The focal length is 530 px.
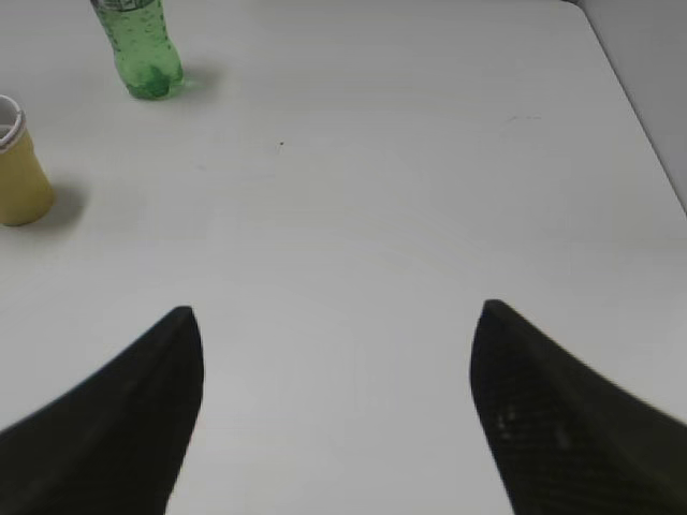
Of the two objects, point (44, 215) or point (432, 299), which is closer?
point (432, 299)

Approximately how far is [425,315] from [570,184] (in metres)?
0.182

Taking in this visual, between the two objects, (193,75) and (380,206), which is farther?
(193,75)

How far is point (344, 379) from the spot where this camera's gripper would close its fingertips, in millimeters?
238

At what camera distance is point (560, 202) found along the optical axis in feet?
1.436

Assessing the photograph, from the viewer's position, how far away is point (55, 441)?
2.72 inches

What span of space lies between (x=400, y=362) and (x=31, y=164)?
0.312 m

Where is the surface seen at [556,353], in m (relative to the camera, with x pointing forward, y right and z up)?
(0.096, 0.038, -0.021)

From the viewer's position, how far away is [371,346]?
0.363 m

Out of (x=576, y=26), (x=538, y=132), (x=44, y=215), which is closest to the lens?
(x=44, y=215)

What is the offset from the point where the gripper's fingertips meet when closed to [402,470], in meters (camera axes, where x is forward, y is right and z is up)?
(0.195, 0.035, -0.113)

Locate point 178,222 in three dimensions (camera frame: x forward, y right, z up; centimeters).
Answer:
(42.6, -13.5, 1.2)

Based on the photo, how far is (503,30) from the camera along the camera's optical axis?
579 millimetres

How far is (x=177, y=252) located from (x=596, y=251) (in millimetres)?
323

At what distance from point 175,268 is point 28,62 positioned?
32.2 cm

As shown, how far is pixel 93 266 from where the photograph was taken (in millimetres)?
402

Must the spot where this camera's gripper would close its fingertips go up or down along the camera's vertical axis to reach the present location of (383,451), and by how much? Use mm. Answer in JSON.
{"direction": "down", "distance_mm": 105}

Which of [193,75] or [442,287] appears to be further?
[193,75]

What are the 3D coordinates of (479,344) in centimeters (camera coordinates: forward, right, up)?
(11.8, 3.0, -2.4)

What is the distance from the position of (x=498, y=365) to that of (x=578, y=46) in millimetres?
552

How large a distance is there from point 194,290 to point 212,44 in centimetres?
30.5

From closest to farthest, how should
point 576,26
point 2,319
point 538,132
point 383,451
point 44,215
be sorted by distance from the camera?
point 383,451 < point 2,319 < point 44,215 < point 538,132 < point 576,26

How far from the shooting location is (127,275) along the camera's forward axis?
0.397m

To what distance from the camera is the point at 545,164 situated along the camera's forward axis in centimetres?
46.2

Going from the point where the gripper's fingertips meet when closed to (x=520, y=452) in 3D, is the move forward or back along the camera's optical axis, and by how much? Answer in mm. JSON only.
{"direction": "back", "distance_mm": 23}

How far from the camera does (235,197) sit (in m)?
0.441

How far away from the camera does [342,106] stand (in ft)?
1.667
